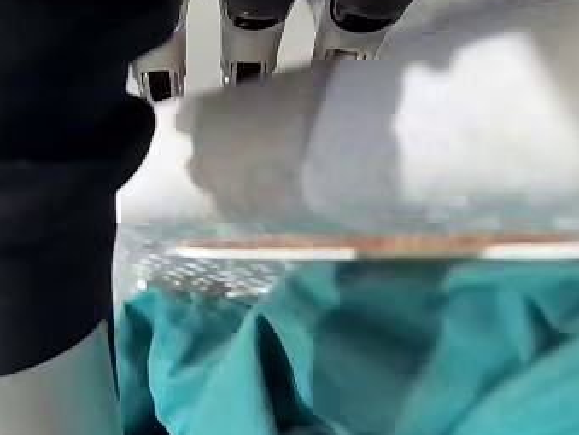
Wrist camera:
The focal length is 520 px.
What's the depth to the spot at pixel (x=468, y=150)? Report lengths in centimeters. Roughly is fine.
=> It's about 9 cm away.
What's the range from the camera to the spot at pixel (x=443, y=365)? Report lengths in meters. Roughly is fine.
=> Estimated at 0.14 m.
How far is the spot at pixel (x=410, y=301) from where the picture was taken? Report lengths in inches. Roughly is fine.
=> The camera is 6 in from the spot at pixel (x=410, y=301).
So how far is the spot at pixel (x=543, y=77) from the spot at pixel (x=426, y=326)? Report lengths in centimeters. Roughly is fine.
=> My estimate is 8 cm.
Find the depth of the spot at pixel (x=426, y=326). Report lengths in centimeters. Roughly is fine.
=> Close to 14 cm.
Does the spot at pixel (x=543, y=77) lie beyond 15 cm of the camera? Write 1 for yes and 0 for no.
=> 0
